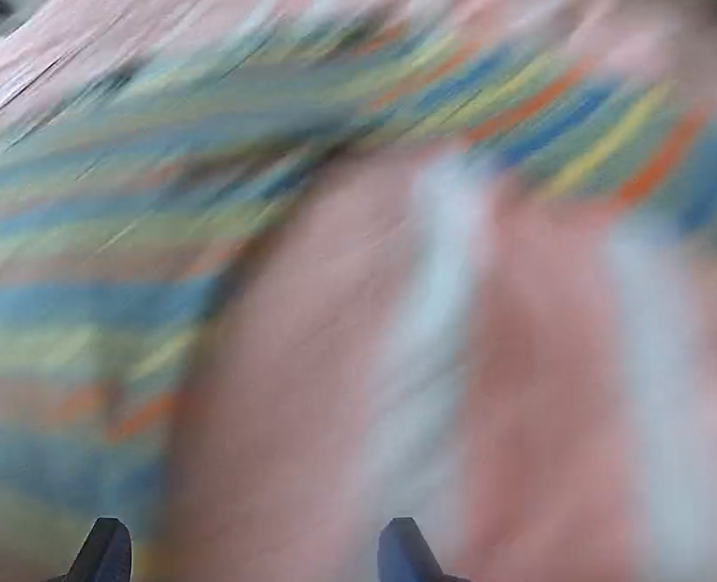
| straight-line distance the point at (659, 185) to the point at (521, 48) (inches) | 6.7 |
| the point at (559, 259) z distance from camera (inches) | 7.7 |
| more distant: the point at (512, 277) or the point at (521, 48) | point at (521, 48) |
